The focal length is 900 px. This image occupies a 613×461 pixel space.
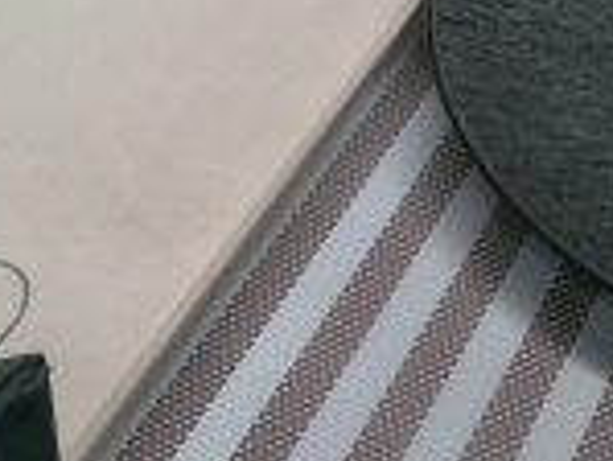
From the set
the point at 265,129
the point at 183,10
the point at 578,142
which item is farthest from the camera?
the point at 183,10

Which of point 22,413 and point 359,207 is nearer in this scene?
point 22,413

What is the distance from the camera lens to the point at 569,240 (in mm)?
200

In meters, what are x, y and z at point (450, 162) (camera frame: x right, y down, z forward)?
(0.040, -0.018, 0.246)

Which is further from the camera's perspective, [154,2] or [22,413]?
[154,2]

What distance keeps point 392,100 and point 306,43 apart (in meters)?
0.03

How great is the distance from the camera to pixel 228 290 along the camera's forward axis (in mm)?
225

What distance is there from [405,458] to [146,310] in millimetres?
73

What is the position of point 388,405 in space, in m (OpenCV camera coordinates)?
(0.020, 0.041, 0.207)

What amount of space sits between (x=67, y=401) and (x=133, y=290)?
3.2 centimetres

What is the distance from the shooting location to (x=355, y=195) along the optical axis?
242mm

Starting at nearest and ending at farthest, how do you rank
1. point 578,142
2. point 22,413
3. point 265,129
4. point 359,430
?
point 22,413, point 359,430, point 578,142, point 265,129

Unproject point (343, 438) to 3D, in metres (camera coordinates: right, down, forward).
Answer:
(0.009, 0.048, 0.203)

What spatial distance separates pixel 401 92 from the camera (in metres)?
0.26

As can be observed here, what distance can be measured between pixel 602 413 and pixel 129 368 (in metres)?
0.11

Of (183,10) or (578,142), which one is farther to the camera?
(183,10)

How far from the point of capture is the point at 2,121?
26.1 centimetres

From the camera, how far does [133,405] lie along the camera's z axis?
208 mm

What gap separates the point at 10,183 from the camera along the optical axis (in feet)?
0.81

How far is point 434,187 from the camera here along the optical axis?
0.24 m

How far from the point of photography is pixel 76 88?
26.6cm

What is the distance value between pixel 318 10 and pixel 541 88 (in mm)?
76

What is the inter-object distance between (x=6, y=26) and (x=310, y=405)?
0.15m
